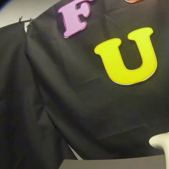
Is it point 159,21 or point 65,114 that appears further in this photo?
point 65,114

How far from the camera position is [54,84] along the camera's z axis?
2.749 ft

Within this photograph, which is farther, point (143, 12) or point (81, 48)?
point (81, 48)

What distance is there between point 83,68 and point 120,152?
24.92 inches

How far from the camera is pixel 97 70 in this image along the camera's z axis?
0.77 metres

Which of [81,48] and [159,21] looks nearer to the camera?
[159,21]

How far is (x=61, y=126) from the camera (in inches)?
33.30

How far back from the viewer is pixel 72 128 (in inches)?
33.17

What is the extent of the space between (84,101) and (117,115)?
0.21 metres

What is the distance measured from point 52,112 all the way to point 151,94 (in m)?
0.60

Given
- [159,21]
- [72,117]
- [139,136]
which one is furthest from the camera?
[72,117]

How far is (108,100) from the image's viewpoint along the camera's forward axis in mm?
759

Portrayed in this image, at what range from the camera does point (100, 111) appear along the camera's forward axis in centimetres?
78.0

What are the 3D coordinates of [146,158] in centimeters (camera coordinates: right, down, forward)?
(13.1, 20.2, 26.5)

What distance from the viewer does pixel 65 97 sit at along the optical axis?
2.725 ft

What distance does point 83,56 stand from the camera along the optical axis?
781mm

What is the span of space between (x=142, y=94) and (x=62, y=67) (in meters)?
0.48

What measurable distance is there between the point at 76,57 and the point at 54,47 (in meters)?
0.17

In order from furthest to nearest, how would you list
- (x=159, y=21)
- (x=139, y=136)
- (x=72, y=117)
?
(x=72, y=117), (x=139, y=136), (x=159, y=21)

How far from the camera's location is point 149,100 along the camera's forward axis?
670 millimetres

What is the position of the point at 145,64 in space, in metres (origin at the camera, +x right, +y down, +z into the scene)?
(0.296, -0.121, 0.662)

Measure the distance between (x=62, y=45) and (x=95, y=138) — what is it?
0.66 meters

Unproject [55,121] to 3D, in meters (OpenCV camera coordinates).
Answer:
(-0.199, 0.241, 0.855)
